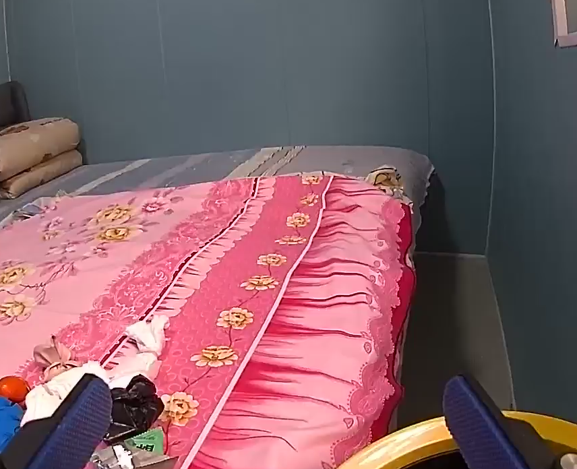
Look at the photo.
(1) Nearer to camera: pixel <243, 75>, or pixel <449, 88>?
Solution: Pixel <449, 88>.
(2) Guess how far pixel <420, 42> is from the lens.
Solution: 1.47 m.
(3) checking depth order, pixel <524, 124> or pixel <26, 56> nearer the camera?
Solution: Pixel <524, 124>.
(4) How far away from the viewer does pixel <462, 93> sit?
Solution: 1.49 m.
(5) How far are pixel <462, 93> and pixel <26, 56> from each other?
Solution: 2.48 m.
